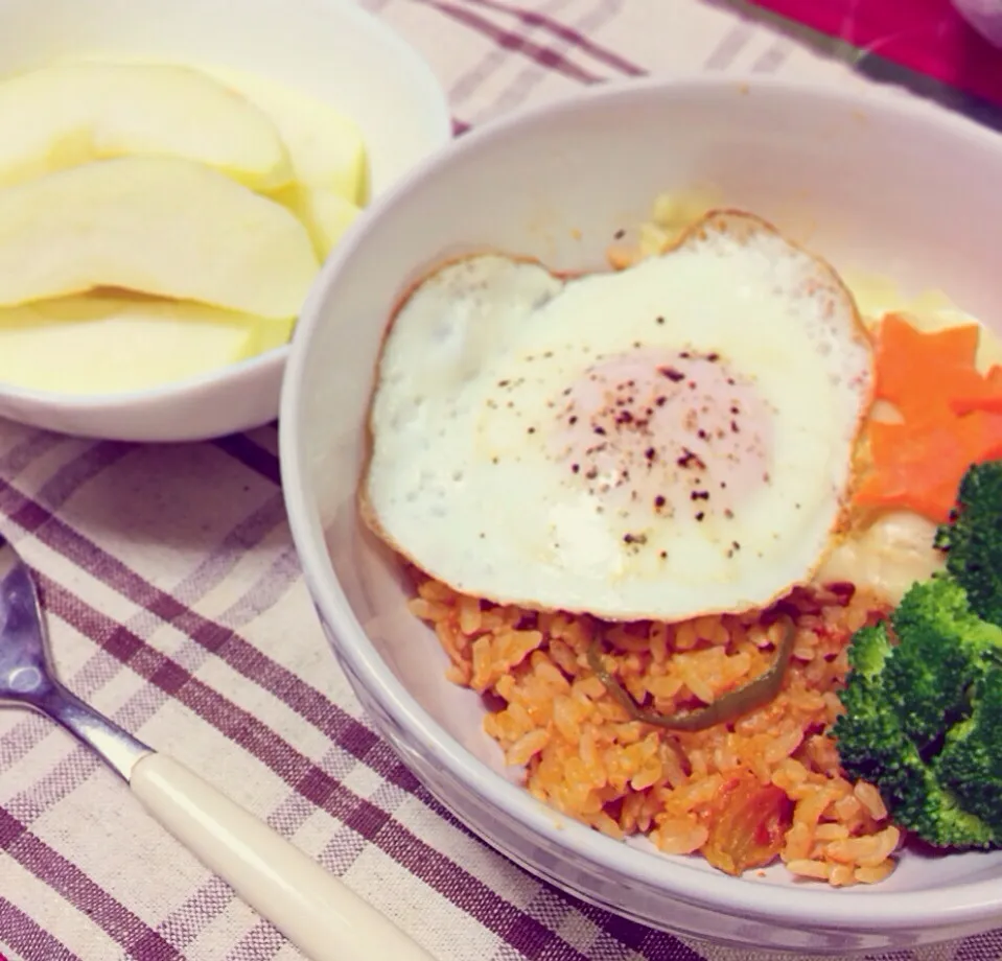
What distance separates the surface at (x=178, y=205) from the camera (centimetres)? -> 34.7 cm
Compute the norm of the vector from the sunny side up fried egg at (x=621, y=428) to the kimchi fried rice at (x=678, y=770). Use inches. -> 2.8 in
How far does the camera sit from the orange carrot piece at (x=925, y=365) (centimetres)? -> 34.6 cm
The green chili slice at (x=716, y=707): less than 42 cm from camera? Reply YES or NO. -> YES
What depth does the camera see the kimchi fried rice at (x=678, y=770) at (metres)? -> 0.303 m
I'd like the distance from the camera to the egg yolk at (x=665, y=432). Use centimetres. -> 33.3 cm
